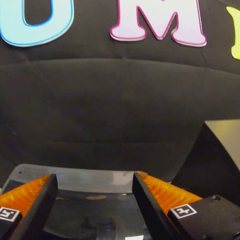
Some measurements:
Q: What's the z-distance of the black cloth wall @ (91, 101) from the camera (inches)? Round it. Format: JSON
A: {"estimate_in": 21}
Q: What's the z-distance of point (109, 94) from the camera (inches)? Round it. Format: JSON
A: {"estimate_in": 21}
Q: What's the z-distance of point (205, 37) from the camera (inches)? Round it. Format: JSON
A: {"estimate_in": 17}
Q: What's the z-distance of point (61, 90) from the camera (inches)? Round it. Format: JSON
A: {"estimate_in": 20}
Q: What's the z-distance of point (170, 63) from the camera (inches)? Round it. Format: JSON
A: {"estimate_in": 19}
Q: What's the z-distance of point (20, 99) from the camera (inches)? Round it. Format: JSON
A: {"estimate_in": 20}
